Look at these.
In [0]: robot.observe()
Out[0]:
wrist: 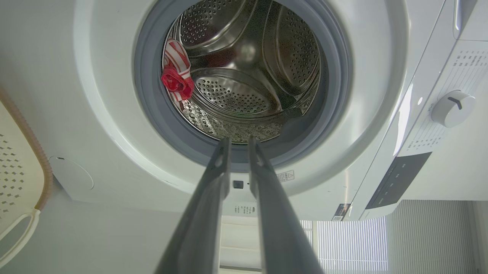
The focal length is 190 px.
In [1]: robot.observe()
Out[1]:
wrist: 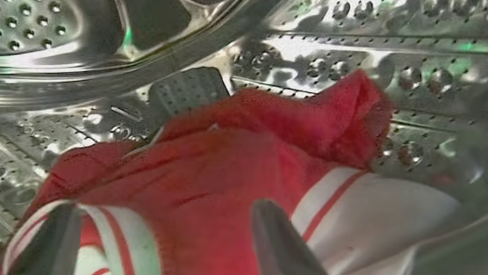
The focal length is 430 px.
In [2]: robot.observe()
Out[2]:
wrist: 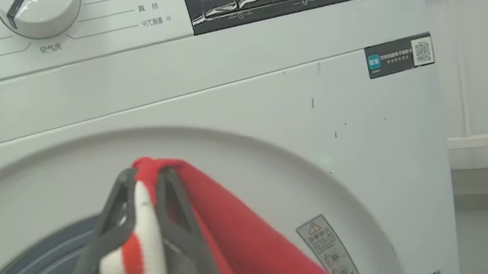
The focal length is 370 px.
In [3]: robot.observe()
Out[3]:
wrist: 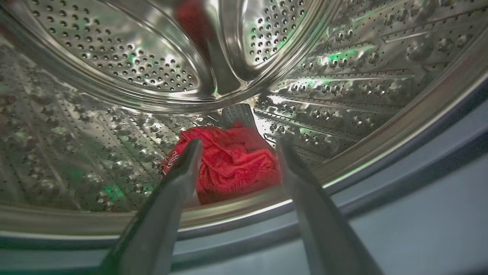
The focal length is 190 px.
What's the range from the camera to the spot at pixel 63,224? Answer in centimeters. Approximately 13.2 centimetres
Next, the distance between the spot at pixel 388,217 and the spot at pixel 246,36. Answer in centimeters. Approximately 35.0 centimetres
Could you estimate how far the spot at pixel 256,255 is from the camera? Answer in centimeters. Approximately 17.0 centimetres
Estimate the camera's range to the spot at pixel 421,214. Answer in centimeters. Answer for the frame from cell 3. Approximately 12.6 centimetres
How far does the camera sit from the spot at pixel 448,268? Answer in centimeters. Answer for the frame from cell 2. Approximately 37.3 centimetres
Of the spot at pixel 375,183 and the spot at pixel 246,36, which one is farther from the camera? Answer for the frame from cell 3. The spot at pixel 246,36
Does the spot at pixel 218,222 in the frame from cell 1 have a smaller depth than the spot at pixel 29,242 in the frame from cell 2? Yes
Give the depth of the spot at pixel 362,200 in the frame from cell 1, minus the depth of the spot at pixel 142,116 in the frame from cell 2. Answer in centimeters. -5.2 centimetres
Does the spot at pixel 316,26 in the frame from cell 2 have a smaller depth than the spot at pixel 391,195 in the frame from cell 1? No
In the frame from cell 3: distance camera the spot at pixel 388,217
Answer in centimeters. Approximately 13.9 centimetres
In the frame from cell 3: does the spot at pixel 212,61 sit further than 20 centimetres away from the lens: Yes
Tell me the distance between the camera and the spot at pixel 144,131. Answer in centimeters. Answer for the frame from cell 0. Approximately 36.5 centimetres
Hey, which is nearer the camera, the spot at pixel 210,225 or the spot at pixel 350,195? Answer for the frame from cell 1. The spot at pixel 210,225
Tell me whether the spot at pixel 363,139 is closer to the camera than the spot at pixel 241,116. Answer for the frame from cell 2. No
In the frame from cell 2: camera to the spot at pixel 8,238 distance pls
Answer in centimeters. Approximately 22.8 centimetres
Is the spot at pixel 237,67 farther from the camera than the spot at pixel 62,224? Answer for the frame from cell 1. Yes
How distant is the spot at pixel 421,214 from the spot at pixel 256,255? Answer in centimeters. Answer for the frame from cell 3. Approximately 13.3 centimetres
